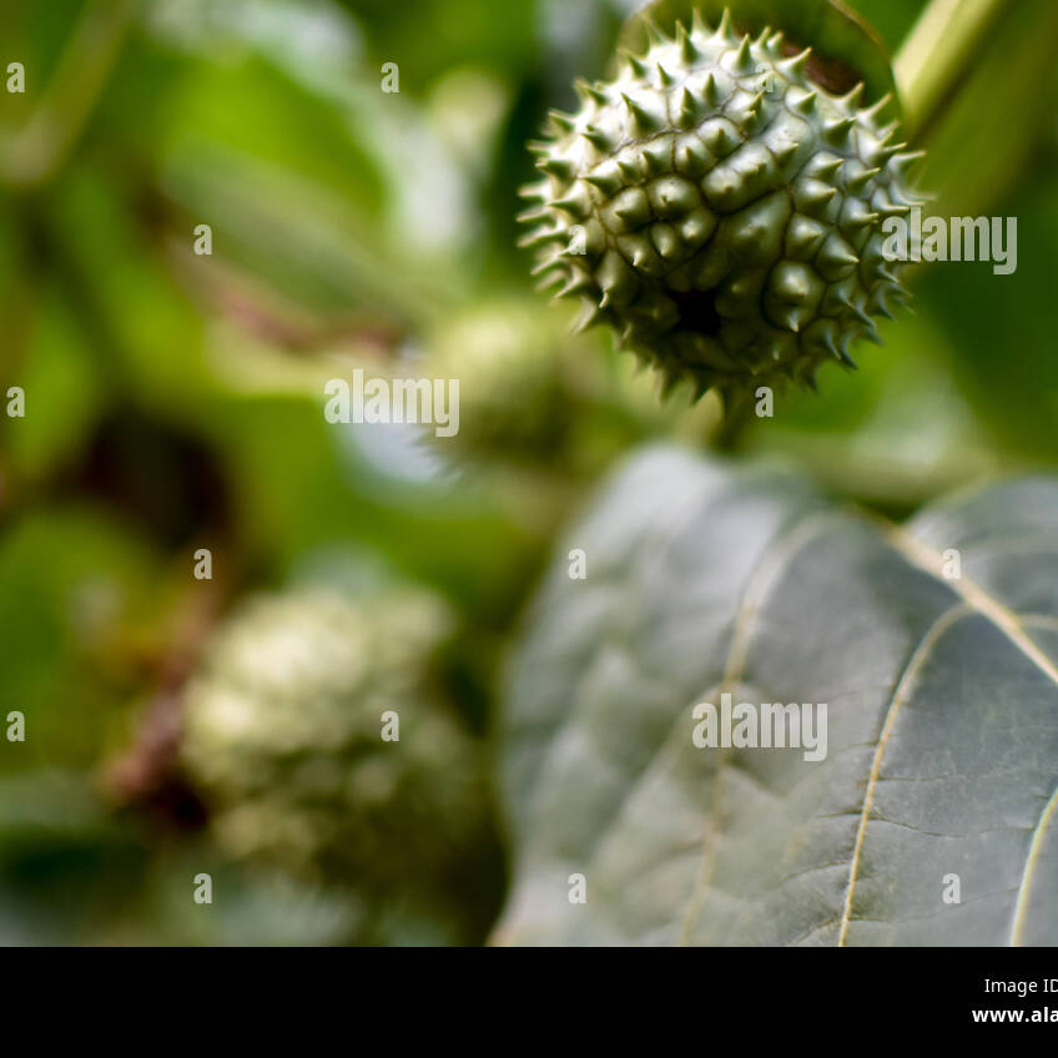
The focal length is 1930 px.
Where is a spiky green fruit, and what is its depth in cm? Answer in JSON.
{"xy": [723, 210], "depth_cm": 17.7}
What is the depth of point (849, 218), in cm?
17.7
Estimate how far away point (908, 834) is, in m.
0.18
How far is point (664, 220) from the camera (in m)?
0.18
